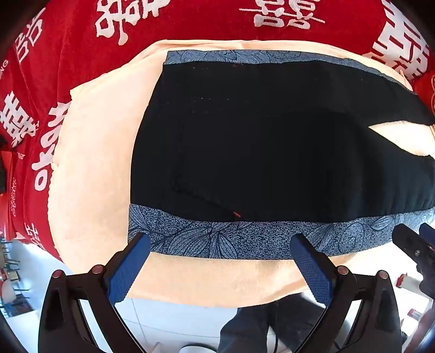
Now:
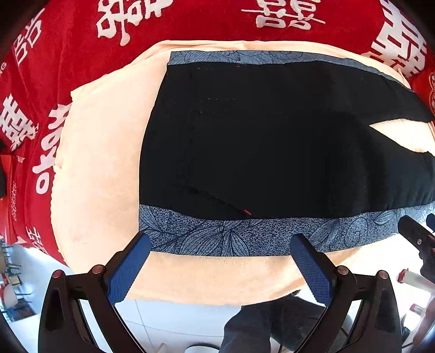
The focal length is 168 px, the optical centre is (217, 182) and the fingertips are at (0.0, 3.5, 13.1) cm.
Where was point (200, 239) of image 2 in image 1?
[188, 240]
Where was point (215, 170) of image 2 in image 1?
[205, 169]
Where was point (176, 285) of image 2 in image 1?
[166, 285]
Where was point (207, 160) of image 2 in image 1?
[197, 159]
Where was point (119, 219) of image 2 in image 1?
[111, 218]
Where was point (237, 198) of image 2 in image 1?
[226, 198]
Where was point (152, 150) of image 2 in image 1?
[145, 149]
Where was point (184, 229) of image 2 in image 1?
[172, 229]
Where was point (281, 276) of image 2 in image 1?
[272, 280]
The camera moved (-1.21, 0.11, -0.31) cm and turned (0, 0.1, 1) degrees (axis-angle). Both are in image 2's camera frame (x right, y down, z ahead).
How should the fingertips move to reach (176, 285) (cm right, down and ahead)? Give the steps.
Same point in image 1: (166, 285)
Lens distortion: too large to triangulate
Depth: about 19.7 cm
Right of the camera: about -5.7 cm
Down from the camera: about 14.4 cm
Offset = (right, down, depth) - fingertips = (-5.7, 14.4, 19.7) - (0.0, 3.5, 13.1) = (-5.7, 10.9, 6.6) cm
Would closing now pinch that exact spot? no
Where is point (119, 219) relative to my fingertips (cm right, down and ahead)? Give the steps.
Same point in image 1: (111, 218)
Lens distortion: too large to triangulate
Depth: about 22.4 cm
Right of the camera: about -15.2 cm
Down from the camera: about 5.7 cm
Offset = (right, down, depth) - fingertips = (-15.2, 5.7, 22.4) - (0.0, 3.5, 13.1) = (-15.2, 2.2, 9.3) cm
Would closing now pinch that exact spot? no
